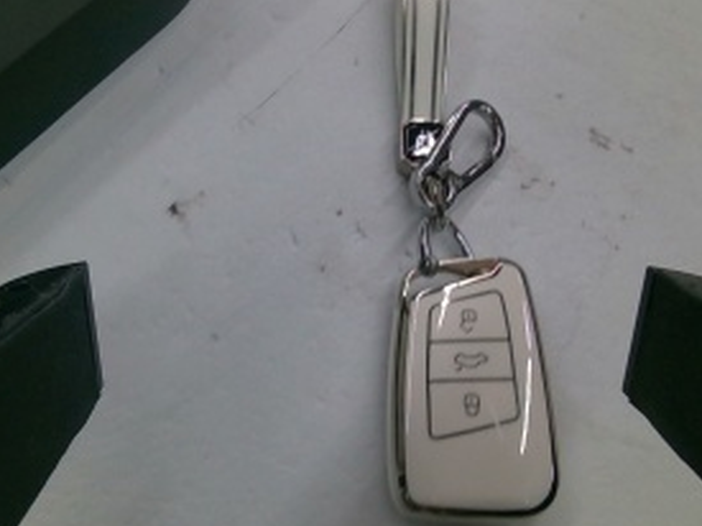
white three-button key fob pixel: (473,389)
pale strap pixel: (419,26)
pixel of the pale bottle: pale bottle not visible
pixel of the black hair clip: not in this picture
